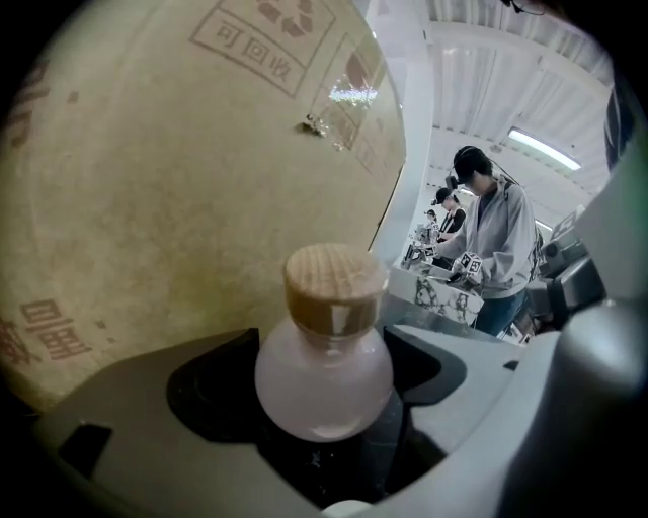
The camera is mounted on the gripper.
- is the bottle at [324, 372] nearer to camera compared to point [328, 153]
Answer yes or no.
= yes
- Say the depth of point [429, 173]. Answer in metres. Just the number.
= 4.298
- Please report how much more distance separates the camera from point [432, 184] than from point [210, 139]. Answer in metres. Just the number.
= 4.946
- please estimate depth for point [279, 178]
Answer in metres. Just the number.
= 0.074
- what depth is point [221, 284] at
Answer in metres. Just the number.
= 0.072
- I'm wondering how far point [221, 284] is from the bottle at [324, 372]. Answer in metres. Just the number.
= 0.069
- Give me the depth of point [251, 265]. Answer in metres. Just the number.
= 0.085
- What's the 3D distance point [432, 184] to point [328, 153] (metres)? Just the number.
= 7.089
